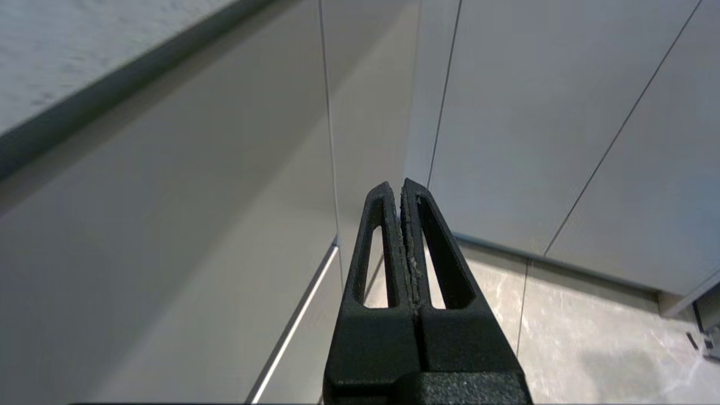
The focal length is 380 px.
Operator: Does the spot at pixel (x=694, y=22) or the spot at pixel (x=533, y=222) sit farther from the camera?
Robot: spot at pixel (x=533, y=222)
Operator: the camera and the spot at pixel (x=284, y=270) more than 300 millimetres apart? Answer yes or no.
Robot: yes
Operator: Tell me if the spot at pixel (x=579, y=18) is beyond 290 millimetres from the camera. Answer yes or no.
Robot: yes
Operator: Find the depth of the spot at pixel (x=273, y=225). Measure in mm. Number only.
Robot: 343
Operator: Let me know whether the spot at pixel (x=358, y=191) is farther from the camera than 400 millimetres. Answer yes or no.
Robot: yes
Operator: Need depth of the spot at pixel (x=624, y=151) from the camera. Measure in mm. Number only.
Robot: 661
